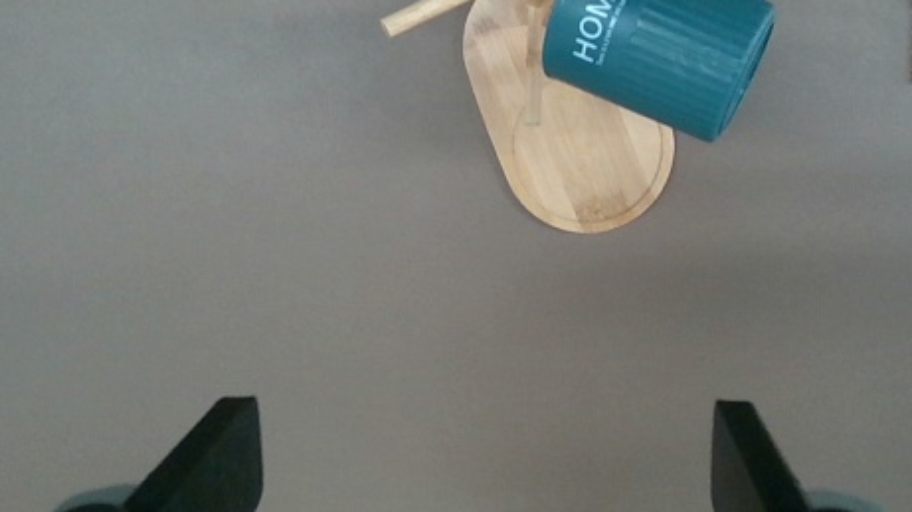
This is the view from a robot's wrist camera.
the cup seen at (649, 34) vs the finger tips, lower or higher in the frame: Higher.
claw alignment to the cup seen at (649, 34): Right 6.4 centimetres and up 10.2 centimetres.
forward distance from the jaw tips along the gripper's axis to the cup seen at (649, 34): 20.2 centimetres.
